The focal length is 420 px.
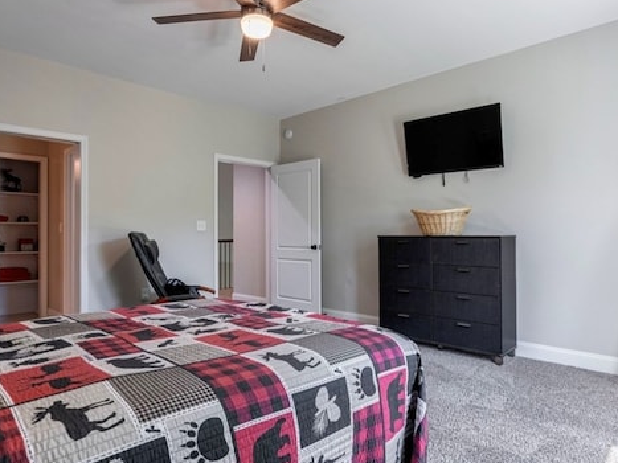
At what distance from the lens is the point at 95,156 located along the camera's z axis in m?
3.99

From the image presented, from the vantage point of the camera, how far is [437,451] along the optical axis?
2.03 meters

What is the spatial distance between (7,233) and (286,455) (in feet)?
18.8

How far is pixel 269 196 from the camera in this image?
557 centimetres

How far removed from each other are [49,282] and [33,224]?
0.80m

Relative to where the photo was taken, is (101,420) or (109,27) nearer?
(101,420)

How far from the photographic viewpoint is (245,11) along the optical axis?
2.43 metres

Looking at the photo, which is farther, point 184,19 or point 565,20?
point 565,20

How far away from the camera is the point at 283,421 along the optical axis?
117 centimetres

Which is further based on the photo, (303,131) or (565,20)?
(303,131)

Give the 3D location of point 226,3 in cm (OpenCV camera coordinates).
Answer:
(-57, -159, 286)

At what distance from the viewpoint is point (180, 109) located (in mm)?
4648

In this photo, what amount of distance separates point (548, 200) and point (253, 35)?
8.78 feet

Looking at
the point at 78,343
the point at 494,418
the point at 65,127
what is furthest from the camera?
the point at 65,127

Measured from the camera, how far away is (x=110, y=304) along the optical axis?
414cm

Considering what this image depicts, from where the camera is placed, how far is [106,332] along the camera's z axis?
1702 millimetres

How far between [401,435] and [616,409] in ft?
5.96

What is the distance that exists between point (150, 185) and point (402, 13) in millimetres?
2959

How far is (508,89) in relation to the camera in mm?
3651

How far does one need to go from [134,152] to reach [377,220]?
2681 millimetres

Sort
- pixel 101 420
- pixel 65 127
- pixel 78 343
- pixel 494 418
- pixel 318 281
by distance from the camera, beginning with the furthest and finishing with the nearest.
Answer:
pixel 318 281, pixel 65 127, pixel 494 418, pixel 78 343, pixel 101 420

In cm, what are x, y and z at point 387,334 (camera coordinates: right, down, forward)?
(31, 41, 169)

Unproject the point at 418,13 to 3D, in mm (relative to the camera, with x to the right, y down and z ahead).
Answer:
(780, -1552, 2949)
